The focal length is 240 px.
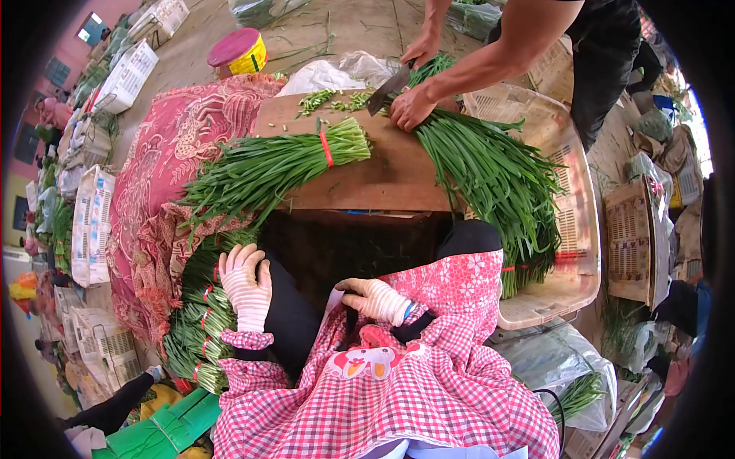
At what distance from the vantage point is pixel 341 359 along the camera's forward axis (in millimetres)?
309

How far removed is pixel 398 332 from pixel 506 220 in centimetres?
32.8

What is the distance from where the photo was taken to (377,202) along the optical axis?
0.569 meters

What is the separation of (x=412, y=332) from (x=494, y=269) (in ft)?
0.626

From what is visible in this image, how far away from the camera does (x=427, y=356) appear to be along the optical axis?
0.297 metres

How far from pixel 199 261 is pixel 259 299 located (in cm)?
50.5

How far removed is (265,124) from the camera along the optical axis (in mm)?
613

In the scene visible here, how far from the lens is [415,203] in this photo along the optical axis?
564 millimetres

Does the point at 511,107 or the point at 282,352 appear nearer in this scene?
the point at 282,352

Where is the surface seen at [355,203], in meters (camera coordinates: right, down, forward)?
(-0.012, -0.069, 0.565)

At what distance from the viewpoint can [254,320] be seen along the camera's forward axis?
366 millimetres

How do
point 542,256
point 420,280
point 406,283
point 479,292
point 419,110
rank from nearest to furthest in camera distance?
point 479,292 → point 419,110 → point 420,280 → point 406,283 → point 542,256

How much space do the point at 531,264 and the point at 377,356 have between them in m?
0.756

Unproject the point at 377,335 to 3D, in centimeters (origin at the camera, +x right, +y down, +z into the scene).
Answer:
(3.2, 19.3, 40.8)

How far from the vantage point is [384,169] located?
0.571m

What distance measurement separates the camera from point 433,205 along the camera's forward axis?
558 mm

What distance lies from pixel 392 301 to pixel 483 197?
0.927 feet

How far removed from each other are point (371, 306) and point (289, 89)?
2.695ft

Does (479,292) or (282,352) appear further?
(282,352)

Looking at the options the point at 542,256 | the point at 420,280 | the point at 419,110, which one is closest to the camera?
the point at 419,110

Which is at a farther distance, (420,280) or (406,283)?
(406,283)

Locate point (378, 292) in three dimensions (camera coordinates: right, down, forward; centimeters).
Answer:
(3.3, 10.9, 41.7)

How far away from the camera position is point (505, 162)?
419 mm
